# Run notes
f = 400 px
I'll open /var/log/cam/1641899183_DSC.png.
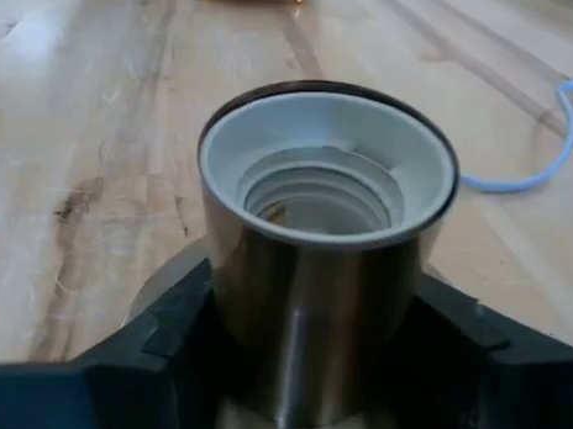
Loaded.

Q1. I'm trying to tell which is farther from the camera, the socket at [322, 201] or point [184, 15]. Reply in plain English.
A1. point [184, 15]

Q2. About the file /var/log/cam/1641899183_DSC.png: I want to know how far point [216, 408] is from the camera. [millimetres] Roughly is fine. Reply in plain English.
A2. Around 92 mm.

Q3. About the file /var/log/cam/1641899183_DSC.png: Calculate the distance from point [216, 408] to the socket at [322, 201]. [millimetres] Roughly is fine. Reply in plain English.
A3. Just about 55 mm.

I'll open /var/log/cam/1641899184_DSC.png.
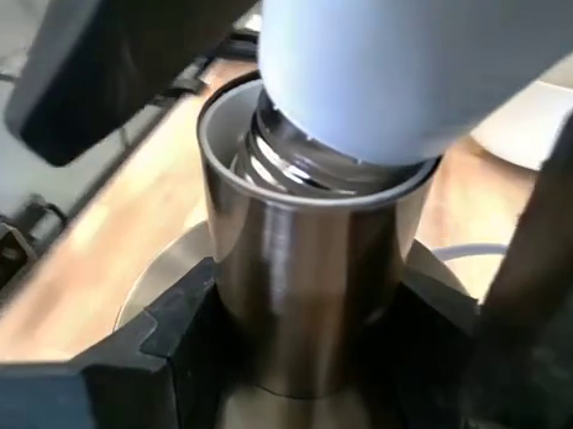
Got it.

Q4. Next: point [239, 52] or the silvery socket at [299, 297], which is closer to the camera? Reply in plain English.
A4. The silvery socket at [299, 297] is nearer.

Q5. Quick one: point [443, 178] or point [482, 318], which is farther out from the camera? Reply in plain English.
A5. Point [443, 178] is more distant.

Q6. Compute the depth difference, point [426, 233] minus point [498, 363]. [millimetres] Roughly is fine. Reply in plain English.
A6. 290 mm farther.

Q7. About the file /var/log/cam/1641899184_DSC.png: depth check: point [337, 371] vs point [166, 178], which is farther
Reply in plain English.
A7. Point [166, 178] is further.

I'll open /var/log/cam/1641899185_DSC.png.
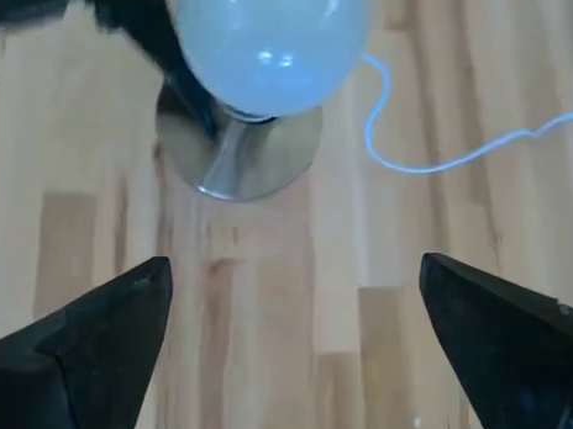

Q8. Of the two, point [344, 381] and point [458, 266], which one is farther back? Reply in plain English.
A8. Point [344, 381] is further.

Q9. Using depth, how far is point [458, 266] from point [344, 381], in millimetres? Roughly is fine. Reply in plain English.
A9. About 266 mm apart.

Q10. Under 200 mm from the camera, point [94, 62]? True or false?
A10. False.

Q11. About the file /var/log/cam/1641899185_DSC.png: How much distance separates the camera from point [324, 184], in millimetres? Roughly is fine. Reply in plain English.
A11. The depth is 361 mm.

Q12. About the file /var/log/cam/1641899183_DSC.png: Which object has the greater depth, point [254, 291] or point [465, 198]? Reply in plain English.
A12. It's point [465, 198].

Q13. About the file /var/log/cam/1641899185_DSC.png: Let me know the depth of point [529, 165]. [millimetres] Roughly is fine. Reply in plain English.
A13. Estimated at 395 mm.

